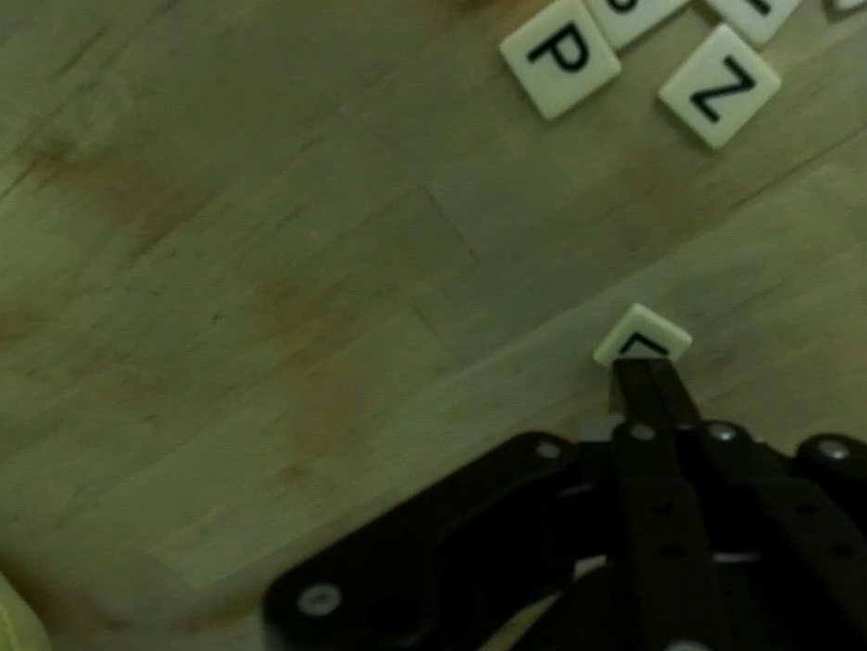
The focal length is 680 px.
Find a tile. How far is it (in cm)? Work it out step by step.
Position in the image: (722, 86)
Endpoints: (690, 57), (750, 117)
Span in pixels = sqrt((750 - 690)**2 + (117 - 57)**2) = 85 px
Real span ~ 1.8 cm
Depth = focal length * real span / span in pixels = 680 * 1.8 / 85 = 14.4 cm
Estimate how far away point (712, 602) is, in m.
0.08
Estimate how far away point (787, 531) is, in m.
0.09
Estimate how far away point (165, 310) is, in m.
0.17
